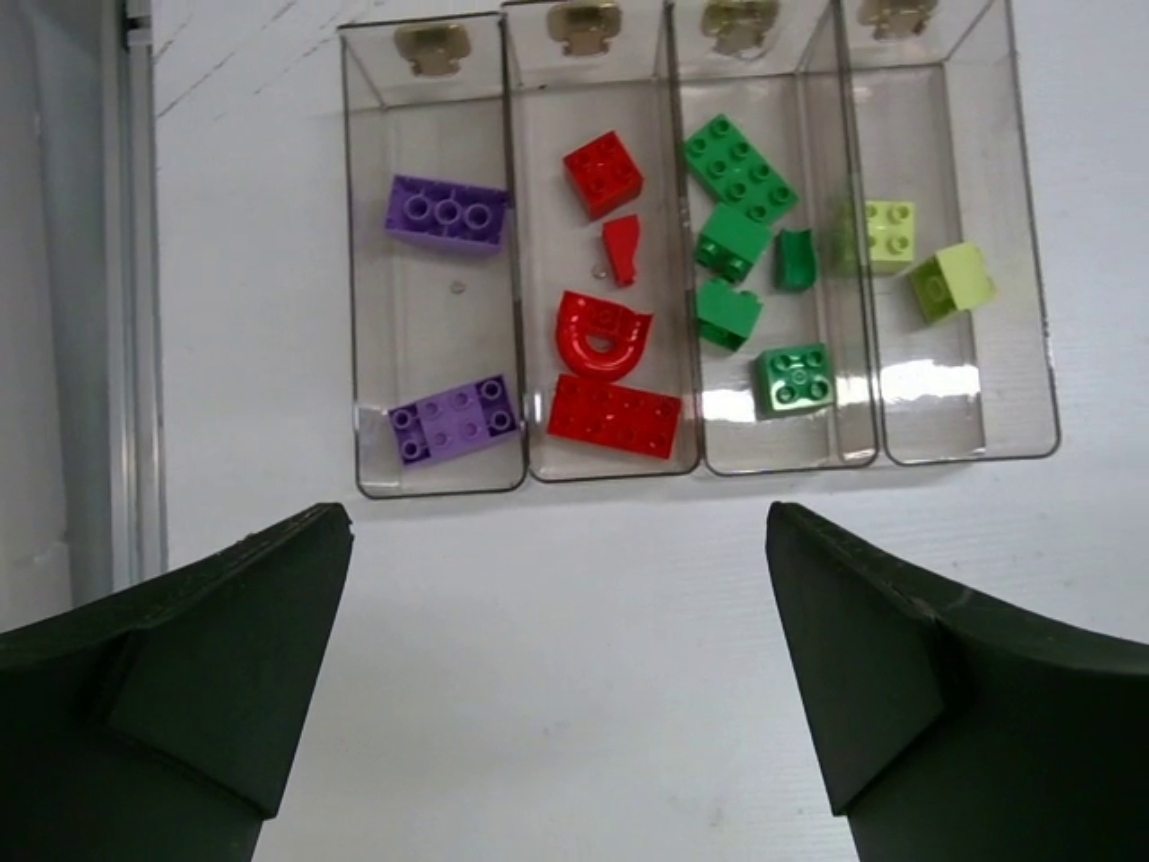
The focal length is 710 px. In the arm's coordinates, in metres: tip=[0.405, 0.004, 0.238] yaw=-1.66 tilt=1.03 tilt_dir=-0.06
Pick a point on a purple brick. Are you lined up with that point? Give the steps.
Purple brick: pixel (449, 216)
Where the gripper would land if it went straight down: (587, 531)
Offset right in the image ≈ -0.072 m
Offset up in the image ≈ 0.166 m
Image right, in the arm's axes = (cos(yaw), sin(yaw)) = (cos(-1.66), sin(-1.66)) = (-0.089, -0.996)
Image up, in the arm's axes = (-sin(yaw), cos(yaw)) = (0.996, -0.089)
Move = offset right × image right + offset up × image up = -0.072 × (-0.089, -0.996) + 0.166 × (0.996, -0.089) = (0.172, 0.057) m
Target = tip + move = (0.405, 0.004) + (0.172, 0.057) = (0.577, 0.061) m
Distance to move = √(0.172² + 0.057²) = 0.181 m
Lined up (within 0.02 m)? 0.181 ≥ 0.02, so no
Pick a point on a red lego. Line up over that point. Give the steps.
Red lego: pixel (604, 175)
Where the gripper would land if it went straight down: (587, 531)
Offset right in the image ≈ 0.011 m
Offset up in the image ≈ 0.182 m
Image right, in the arm's axes = (cos(yaw), sin(yaw)) = (cos(-1.66), sin(-1.66)) = (-0.089, -0.996)
Image up, in the arm's axes = (-sin(yaw), cos(yaw)) = (0.996, -0.089)
Move = offset right × image right + offset up × image up = 0.011 × (-0.089, -0.996) + 0.182 × (0.996, -0.089) = (0.180, -0.027) m
Target = tip + move = (0.405, 0.004) + (0.180, -0.027) = (0.585, -0.023) m
Distance to move = √(0.180² + (-0.027)²) = 0.182 m
Lined up to begin with (within 0.02 m)? 0.182 ≥ 0.02, so no
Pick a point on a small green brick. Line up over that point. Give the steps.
Small green brick: pixel (724, 160)
Where the gripper would land if it went straight down: (587, 531)
Offset right in the image ≈ 0.074 m
Offset up in the image ≈ 0.192 m
Image right, in the arm's axes = (cos(yaw), sin(yaw)) = (cos(-1.66), sin(-1.66)) = (-0.089, -0.996)
Image up, in the arm's axes = (-sin(yaw), cos(yaw)) = (0.996, -0.089)
Move = offset right × image right + offset up × image up = 0.074 × (-0.089, -0.996) + 0.192 × (0.996, -0.089) = (0.185, -0.091) m
Target = tip + move = (0.405, 0.004) + (0.185, -0.091) = (0.590, -0.087) m
Distance to move = √(0.185² + (-0.091)²) = 0.206 m
Lined up to begin with (within 0.02 m)? 0.206 ≥ 0.02, so no
